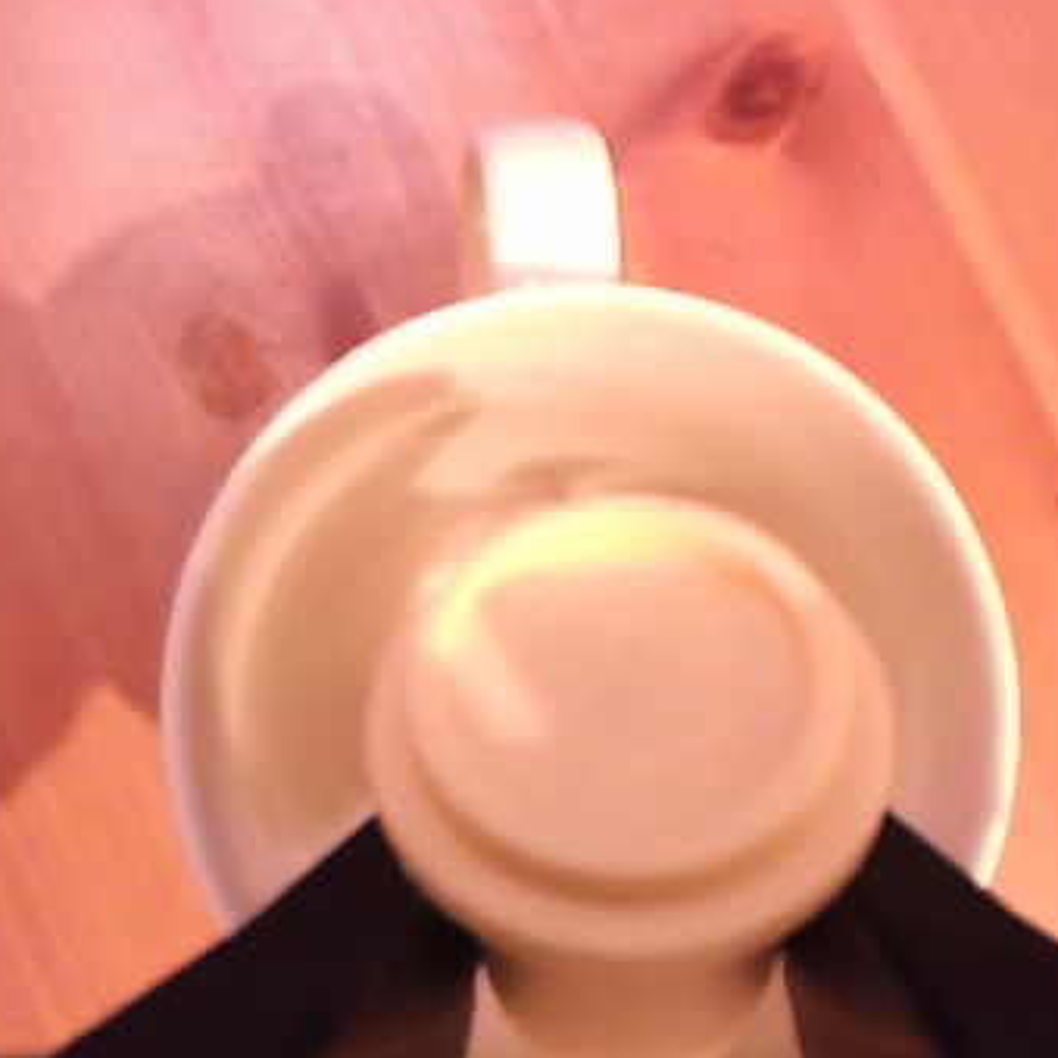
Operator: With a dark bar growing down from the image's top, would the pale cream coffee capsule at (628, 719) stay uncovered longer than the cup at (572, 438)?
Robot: yes
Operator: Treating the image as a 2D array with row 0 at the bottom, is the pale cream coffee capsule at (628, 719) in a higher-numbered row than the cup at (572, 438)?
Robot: no
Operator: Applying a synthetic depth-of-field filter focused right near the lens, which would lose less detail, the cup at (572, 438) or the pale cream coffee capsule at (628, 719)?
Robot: the pale cream coffee capsule
